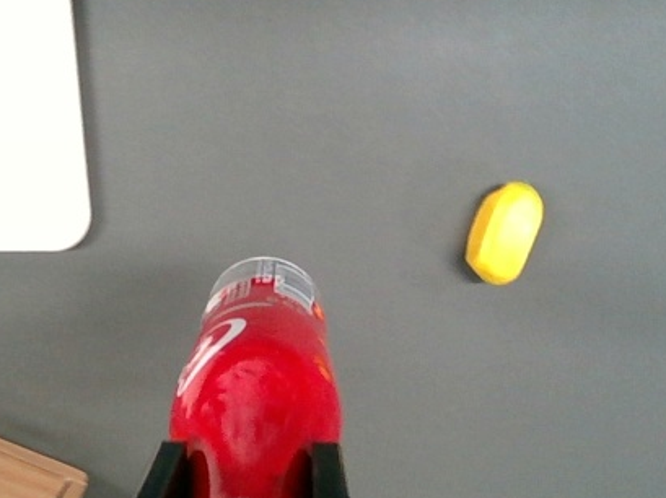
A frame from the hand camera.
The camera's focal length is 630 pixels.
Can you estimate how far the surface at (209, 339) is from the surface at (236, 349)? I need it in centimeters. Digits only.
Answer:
1.8
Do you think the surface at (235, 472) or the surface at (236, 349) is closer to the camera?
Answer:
surface at (235, 472)
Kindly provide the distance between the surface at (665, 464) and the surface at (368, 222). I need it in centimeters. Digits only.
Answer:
36.8
